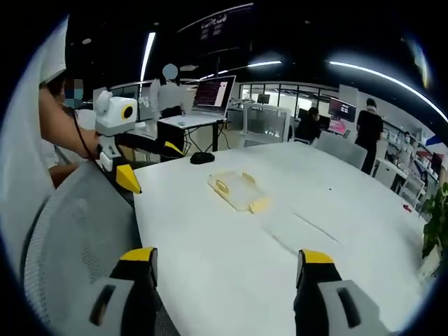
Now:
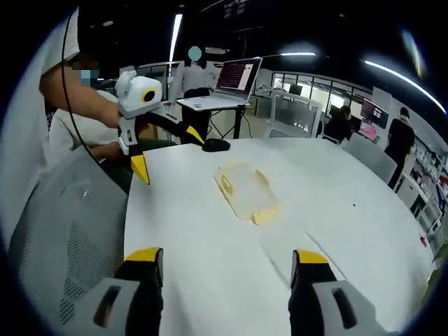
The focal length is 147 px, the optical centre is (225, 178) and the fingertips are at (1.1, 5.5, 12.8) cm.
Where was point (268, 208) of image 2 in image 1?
[258, 199]
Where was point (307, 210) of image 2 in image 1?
[291, 198]
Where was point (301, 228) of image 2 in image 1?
[289, 211]
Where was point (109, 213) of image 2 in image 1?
[117, 226]
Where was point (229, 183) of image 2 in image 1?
[224, 185]
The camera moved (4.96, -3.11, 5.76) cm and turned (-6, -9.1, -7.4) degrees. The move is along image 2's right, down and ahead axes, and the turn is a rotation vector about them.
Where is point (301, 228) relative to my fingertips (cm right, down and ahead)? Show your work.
In image 1: (289, 211)
Lens distortion: too large to triangulate
Depth by eye ≈ 26.4 cm
Right of the camera ≈ 15.8 cm
Down from the camera ≈ 10.3 cm
Offset = (right, down, depth) - fingertips = (15.8, 10.3, 26.4) - (1.1, 5.5, 12.8) = (14.7, 4.8, 13.6) cm
Is that point where the fingertips would close? no
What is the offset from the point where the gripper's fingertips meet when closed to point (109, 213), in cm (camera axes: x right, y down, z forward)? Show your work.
In image 1: (117, 226)
Lens distortion: too large to triangulate
Depth by eye ≈ 22.5 cm
Right of the camera ≈ -23.5 cm
Down from the camera ≈ 7.1 cm
Offset = (right, down, depth) - fingertips = (-23.5, 7.1, 22.5) - (1.1, 5.5, 12.8) = (-24.6, 1.6, 9.7) cm
Is that point where the fingertips would close? no
